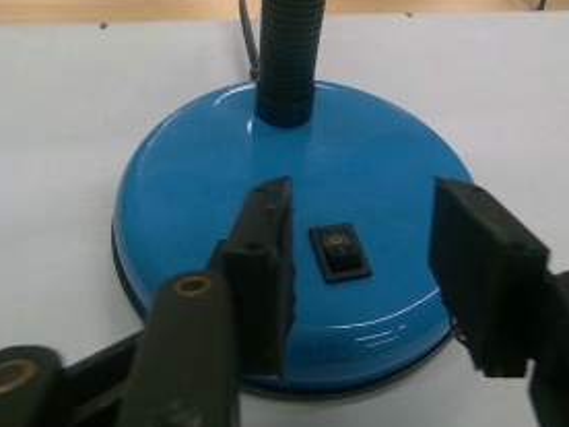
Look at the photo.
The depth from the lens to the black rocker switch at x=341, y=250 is 143 millimetres.
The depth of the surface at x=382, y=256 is 146 millimetres.
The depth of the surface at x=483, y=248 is 77 millimetres.
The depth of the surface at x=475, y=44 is 291 millimetres.
